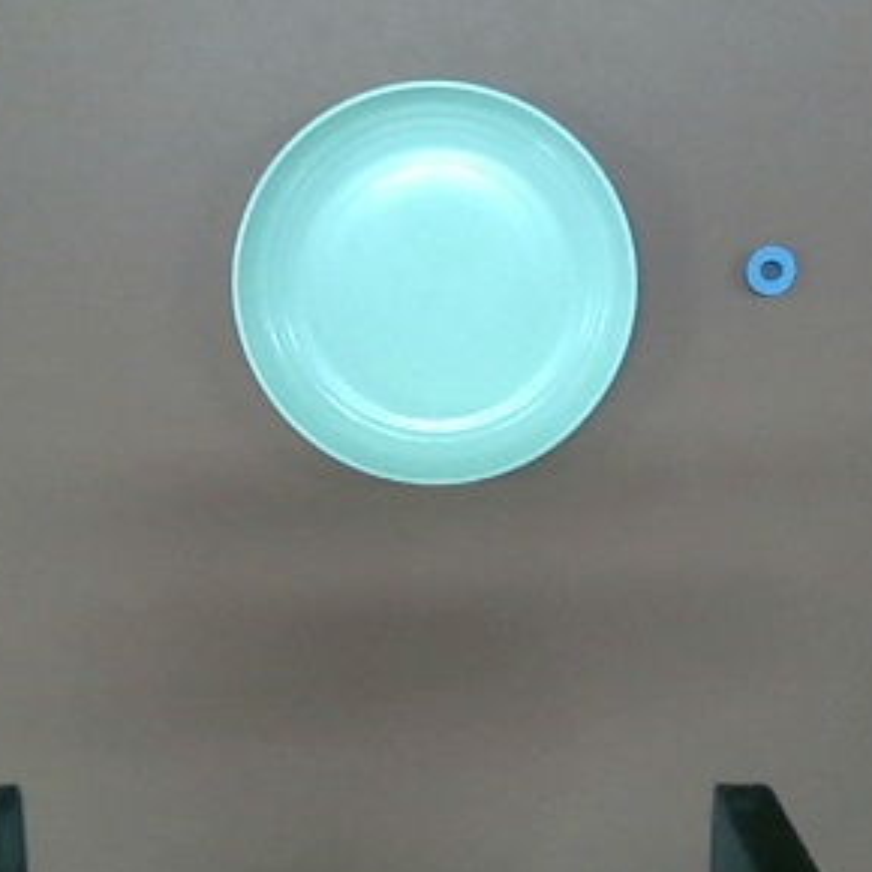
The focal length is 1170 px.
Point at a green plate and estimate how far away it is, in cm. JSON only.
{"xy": [431, 245], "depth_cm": 58.2}
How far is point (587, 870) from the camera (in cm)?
64.0
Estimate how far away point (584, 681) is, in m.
0.62
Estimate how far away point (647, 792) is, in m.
0.63
